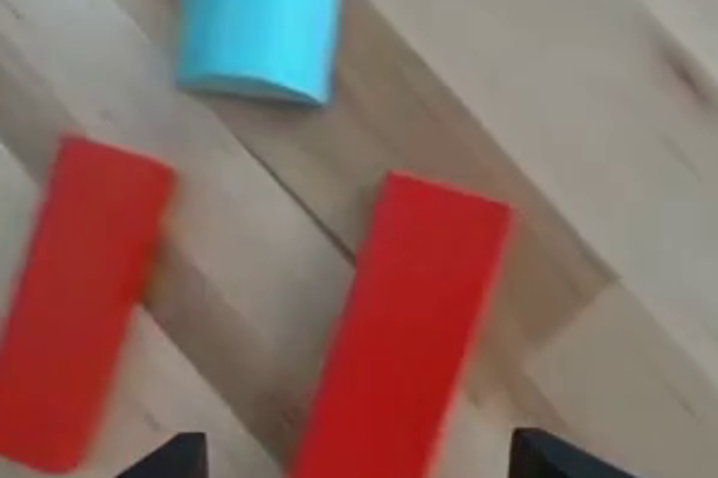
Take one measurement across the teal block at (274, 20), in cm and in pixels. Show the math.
True span ≈ 3.6 cm
Endpoints: (179, 11), (337, 27)
Apparent span = sqrt((337 - 179)^2 + (27 - 11)^2) = 159 px
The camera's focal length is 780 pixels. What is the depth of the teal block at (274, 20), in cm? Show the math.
Depth = focal length * true span / apparent span = 780 * 3.6 / 159 = 17.7 cm
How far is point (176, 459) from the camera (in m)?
0.096
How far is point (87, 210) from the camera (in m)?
0.176
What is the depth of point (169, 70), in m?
0.186
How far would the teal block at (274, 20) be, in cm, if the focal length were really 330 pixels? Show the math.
Depth = focal length * true span / apparent span = 330 * 3.6 / 159 = 7.5 cm
